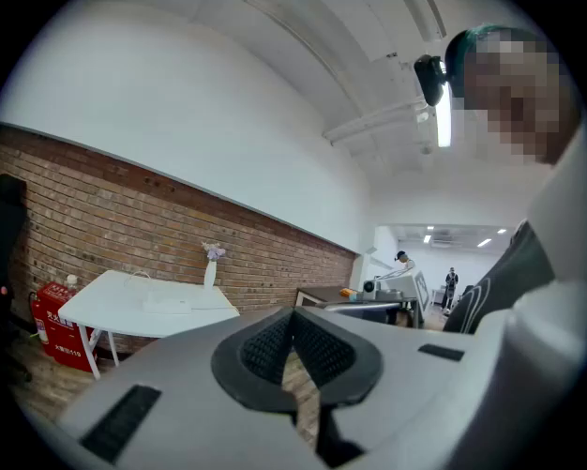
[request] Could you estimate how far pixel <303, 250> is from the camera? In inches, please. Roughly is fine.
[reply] 68 inches.
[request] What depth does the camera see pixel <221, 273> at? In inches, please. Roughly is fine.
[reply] 42 inches.
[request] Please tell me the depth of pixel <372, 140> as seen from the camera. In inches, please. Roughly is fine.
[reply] 75 inches.
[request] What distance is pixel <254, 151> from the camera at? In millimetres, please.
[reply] 1061 millimetres.
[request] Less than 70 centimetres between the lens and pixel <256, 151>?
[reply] No.
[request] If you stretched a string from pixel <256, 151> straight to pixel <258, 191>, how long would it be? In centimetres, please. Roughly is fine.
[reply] 35 centimetres.
